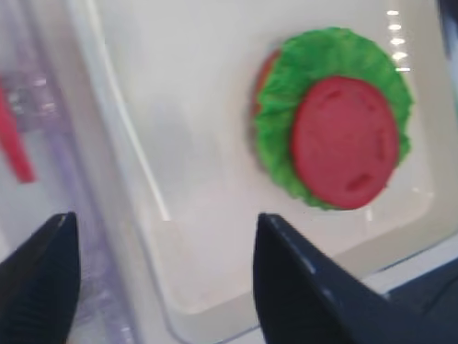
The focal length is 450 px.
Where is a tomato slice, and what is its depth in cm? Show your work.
Location: (344, 135)
Endpoints: (328, 202), (362, 81)
Size in the image = sqrt((362 - 328)^2 + (202 - 81)^2) = 126 px
Real size: about 8.1 cm
Depth = focal length * real size / size in the image = 450 * 8.1 / 126 = 28.9 cm
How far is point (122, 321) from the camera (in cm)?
27.7
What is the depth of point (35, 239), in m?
0.099
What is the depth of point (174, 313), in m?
0.289
